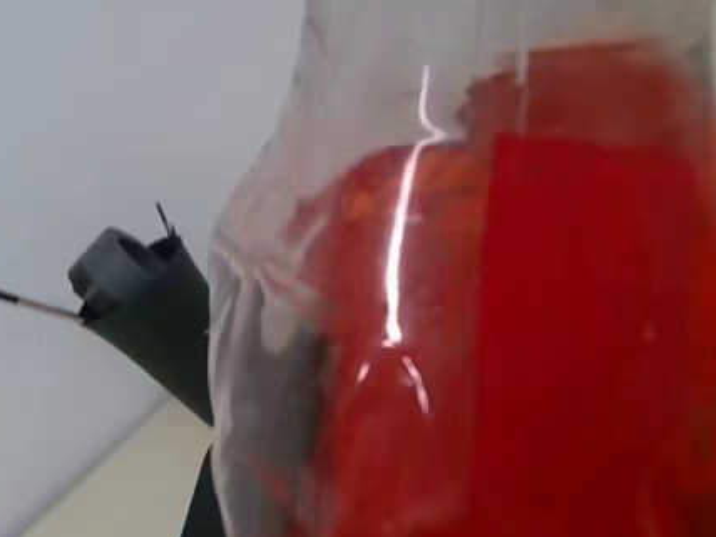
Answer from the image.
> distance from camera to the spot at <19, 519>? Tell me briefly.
It's about 52.2 centimetres away.
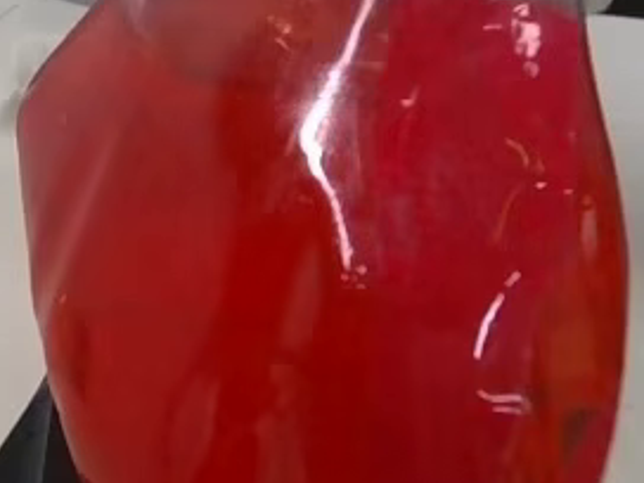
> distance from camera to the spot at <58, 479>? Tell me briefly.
It's about 6.3 centimetres away.
